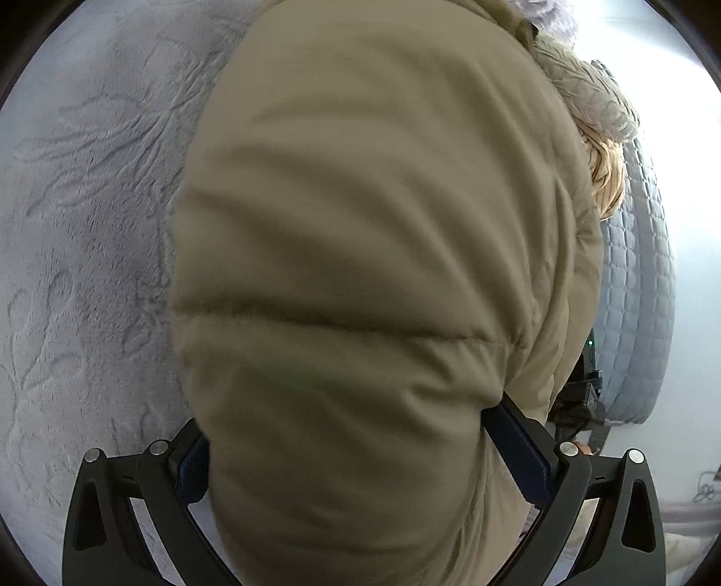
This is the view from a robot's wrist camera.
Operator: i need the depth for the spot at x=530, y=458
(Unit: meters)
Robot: Looks like 0.065m.
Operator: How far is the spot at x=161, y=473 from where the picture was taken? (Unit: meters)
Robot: It's about 0.049m away.
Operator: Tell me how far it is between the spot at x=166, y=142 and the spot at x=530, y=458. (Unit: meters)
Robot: roughly 0.167m
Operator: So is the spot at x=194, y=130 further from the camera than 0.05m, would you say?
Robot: Yes
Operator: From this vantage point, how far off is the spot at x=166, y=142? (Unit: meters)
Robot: Looks like 0.072m.
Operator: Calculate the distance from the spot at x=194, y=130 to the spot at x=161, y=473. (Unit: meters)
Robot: That's roughly 0.119m.
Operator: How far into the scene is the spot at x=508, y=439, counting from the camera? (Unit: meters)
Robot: Its depth is about 0.078m.
